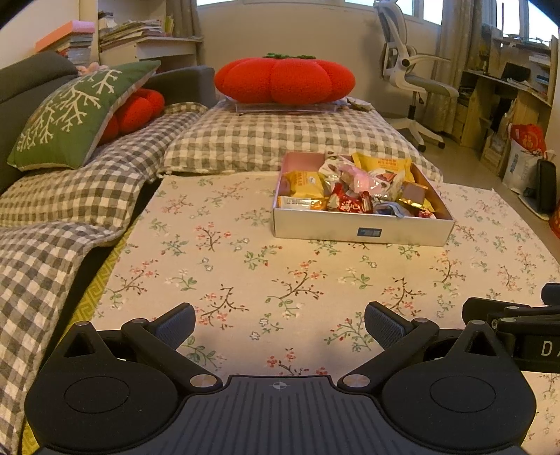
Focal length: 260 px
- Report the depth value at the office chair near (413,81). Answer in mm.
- The camera is 1245 millimeters from the office chair near (413,81).
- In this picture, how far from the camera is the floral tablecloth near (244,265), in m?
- It's about 0.305 meters away.
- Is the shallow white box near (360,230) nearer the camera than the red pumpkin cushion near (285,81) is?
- yep
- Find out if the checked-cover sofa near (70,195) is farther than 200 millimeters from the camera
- yep
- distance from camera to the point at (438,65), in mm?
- I'd estimate 1544 millimeters.
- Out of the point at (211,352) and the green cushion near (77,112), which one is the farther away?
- Farther: the green cushion near (77,112)
